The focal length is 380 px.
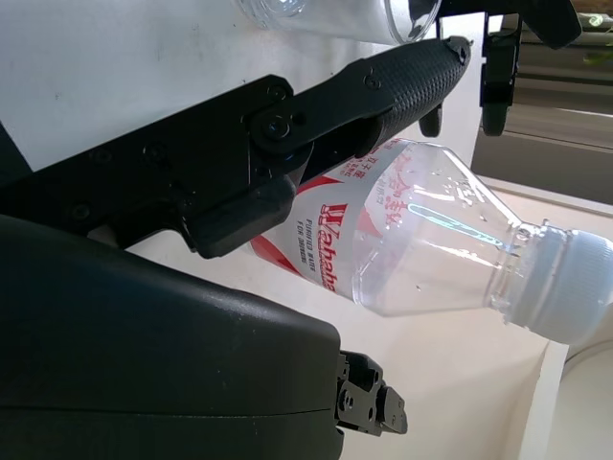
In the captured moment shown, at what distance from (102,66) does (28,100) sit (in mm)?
29

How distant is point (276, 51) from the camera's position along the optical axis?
216 millimetres

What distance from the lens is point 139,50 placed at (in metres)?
0.15

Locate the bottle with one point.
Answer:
(420, 249)

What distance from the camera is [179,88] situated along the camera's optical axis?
0.17 meters

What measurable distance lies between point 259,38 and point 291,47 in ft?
0.10

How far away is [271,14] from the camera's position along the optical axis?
0.19 meters

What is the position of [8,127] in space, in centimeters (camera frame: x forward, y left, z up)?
(12.2, 10.0, 3.4)

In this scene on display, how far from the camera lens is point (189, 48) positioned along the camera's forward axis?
6.66 inches

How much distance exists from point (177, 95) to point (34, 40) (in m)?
0.06

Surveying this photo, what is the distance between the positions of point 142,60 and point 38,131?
0.05 m

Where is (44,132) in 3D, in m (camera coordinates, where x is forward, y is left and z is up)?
(0.131, 0.095, 0.035)

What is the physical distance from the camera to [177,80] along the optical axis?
0.17 metres

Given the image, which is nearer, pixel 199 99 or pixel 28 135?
pixel 28 135

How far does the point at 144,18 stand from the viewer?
14.8 centimetres

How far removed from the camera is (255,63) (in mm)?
206
